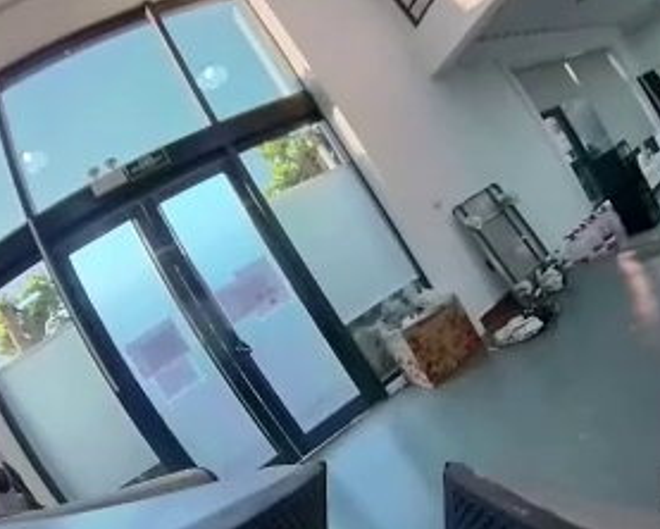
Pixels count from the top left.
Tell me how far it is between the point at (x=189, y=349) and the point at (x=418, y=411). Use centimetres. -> 172.0 cm
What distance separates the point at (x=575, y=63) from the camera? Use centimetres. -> 445.7 cm
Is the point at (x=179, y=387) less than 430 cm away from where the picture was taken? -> yes
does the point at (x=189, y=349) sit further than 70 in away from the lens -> yes
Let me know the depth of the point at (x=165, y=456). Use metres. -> 2.380 m
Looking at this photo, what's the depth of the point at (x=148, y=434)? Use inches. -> 94.2 in
